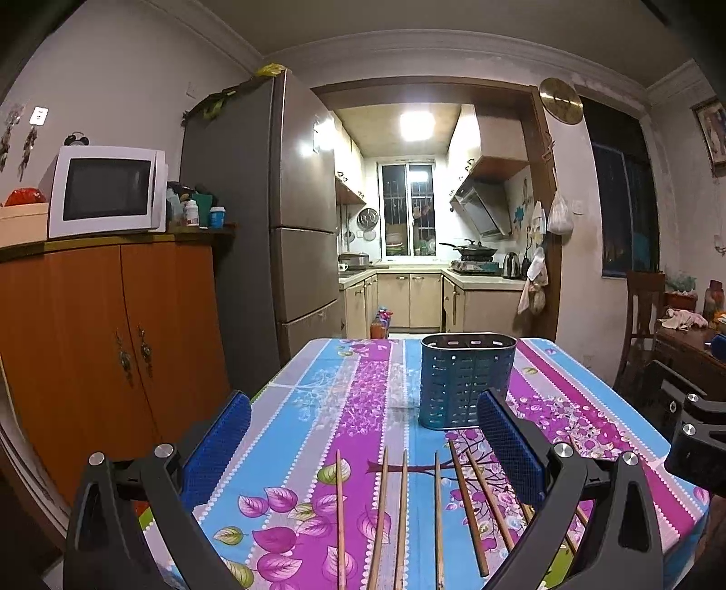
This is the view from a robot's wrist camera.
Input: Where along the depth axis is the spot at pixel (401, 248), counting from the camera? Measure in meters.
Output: Roughly 3.80 m from the viewpoint.
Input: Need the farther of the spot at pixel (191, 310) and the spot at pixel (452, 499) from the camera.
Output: The spot at pixel (191, 310) sits farther back.
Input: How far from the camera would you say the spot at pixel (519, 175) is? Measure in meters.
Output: I'd say 1.76 m.
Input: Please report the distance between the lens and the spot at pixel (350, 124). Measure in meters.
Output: The spot at pixel (350, 124) sits about 2.41 m away.
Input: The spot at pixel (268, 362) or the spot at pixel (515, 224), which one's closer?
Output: That would be the spot at pixel (268, 362).
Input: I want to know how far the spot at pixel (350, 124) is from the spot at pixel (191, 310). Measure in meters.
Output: It comes to 2.51 m.
